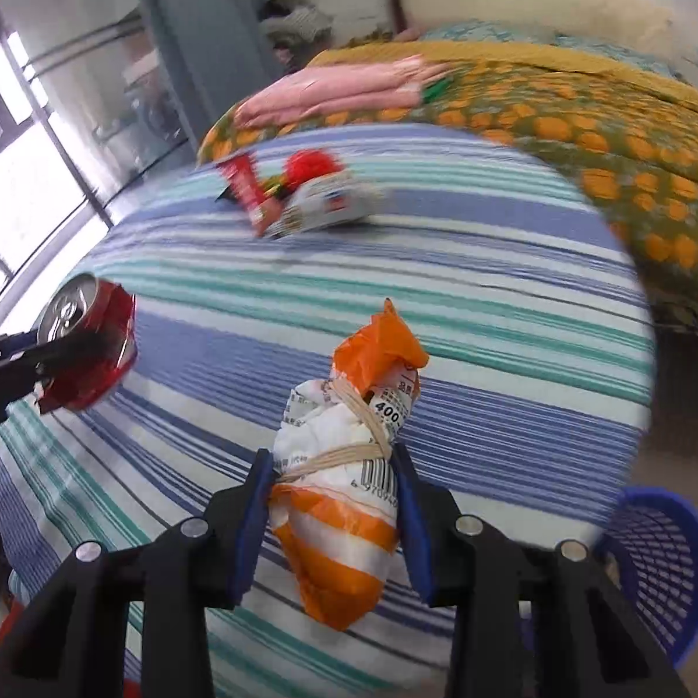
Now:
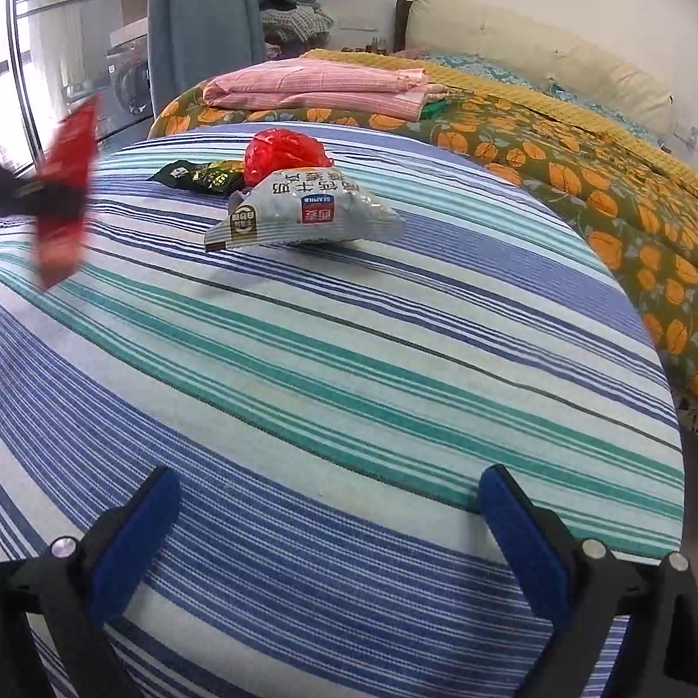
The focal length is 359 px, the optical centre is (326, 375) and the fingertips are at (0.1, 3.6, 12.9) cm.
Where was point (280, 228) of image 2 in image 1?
[315, 218]
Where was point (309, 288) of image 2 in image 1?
[342, 251]
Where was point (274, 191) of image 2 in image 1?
[306, 195]
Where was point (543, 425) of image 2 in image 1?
[505, 307]
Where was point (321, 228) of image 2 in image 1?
[341, 213]
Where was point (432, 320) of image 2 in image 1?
[424, 257]
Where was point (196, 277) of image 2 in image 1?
[269, 259]
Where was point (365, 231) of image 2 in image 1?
[372, 209]
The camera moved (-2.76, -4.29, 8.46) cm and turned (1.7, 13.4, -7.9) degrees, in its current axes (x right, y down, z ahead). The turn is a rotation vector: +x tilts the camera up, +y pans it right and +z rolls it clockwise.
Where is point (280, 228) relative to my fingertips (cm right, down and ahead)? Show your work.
In image 1: (315, 218)
Lens distortion: too large to triangulate
Estimated depth: about 15.8 cm
Right of the camera: about -2.2 cm
Down from the camera: about -6.9 cm
Offset = (right, down, depth) - fingertips = (-2.2, -6.9, 15.8) - (0.1, 3.6, 12.9) = (-2.3, -10.5, 2.9) cm
If I closed now, would that point be between the fingertips? no
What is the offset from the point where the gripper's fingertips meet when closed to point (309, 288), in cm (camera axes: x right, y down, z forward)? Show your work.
In image 1: (342, 251)
Lens distortion: too large to triangulate
Estimated depth: about 17.4 cm
Right of the camera = (x - centre x) * depth / focal length = (309 - 326) * 17.4 / 359 = -0.8 cm
Down from the camera = (y - centre y) * depth / focal length = (288 - 375) * 17.4 / 359 = -4.2 cm
Offset = (right, down, depth) - fingertips = (-0.8, -4.2, 17.4) - (0.1, 3.6, 12.9) = (-0.9, -7.8, 4.5) cm
If I closed now, would that point be between the fingertips? no
